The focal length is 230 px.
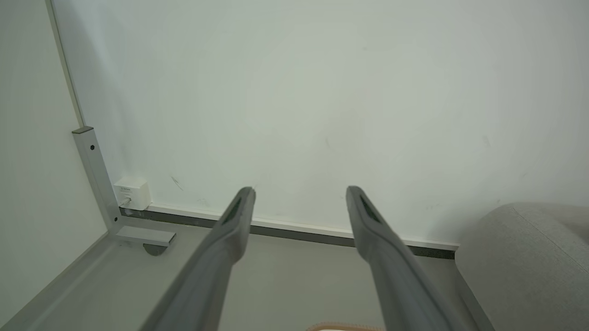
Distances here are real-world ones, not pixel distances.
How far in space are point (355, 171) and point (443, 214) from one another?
1.086ft

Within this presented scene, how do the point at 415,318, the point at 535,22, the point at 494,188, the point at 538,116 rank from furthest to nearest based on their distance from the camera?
the point at 494,188 > the point at 538,116 > the point at 535,22 > the point at 415,318

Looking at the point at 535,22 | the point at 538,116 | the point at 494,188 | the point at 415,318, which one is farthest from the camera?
the point at 494,188

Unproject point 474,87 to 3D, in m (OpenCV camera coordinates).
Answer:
(0.445, -0.218, 0.537)

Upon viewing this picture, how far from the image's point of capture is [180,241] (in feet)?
2.409

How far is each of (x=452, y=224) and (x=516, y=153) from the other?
0.275m

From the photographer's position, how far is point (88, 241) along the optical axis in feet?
1.860

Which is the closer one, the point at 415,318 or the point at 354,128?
the point at 415,318

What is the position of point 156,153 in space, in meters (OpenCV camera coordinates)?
(-0.429, -0.067, 0.688)

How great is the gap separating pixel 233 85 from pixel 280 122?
154 mm

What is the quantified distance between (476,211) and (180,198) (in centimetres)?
96.9

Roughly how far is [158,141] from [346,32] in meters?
0.600

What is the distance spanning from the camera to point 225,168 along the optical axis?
2.278 feet

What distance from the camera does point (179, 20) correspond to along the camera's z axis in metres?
0.523

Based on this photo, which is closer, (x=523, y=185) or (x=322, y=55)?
(x=322, y=55)

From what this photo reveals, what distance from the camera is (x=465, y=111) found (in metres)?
0.565

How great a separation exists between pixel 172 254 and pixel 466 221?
948mm

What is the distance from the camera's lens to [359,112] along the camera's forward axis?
0.589 metres

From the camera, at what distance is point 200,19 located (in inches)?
20.42

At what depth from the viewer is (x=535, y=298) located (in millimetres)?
396

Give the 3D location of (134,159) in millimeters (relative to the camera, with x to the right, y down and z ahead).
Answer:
(-510, -50, 704)

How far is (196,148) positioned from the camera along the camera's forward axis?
669 millimetres
